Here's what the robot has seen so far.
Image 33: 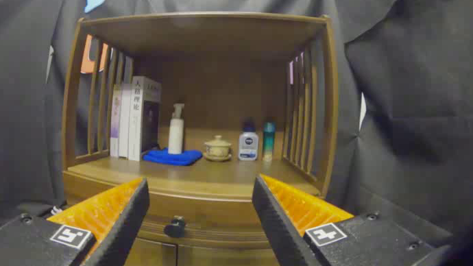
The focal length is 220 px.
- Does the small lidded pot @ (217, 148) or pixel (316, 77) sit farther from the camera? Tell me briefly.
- That's the small lidded pot @ (217, 148).
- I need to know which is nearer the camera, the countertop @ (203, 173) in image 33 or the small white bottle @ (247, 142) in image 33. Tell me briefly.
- Going with the countertop.
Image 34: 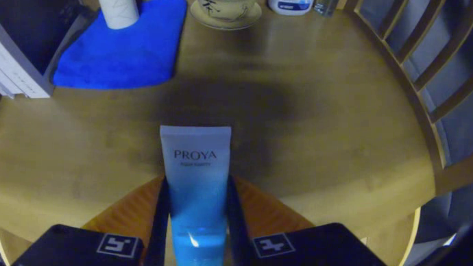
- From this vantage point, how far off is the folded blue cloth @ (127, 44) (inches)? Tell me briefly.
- Roughly 7.3 in from the viewpoint.
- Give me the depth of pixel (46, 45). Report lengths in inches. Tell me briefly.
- It's about 6.1 in away.
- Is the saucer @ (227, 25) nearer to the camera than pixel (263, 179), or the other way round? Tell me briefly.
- The nearer one is pixel (263, 179).
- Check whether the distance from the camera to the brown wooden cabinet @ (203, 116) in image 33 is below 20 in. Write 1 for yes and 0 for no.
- 0
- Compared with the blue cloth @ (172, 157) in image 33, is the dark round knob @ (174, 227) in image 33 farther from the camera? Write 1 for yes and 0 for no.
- 0
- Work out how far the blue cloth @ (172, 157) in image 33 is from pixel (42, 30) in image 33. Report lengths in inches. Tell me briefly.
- Somewhere around 46.2 in.
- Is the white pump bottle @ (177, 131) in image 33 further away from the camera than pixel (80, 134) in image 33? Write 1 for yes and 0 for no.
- 0
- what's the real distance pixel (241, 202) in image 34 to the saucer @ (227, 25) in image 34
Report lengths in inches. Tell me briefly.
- My estimate is 7.9 in.
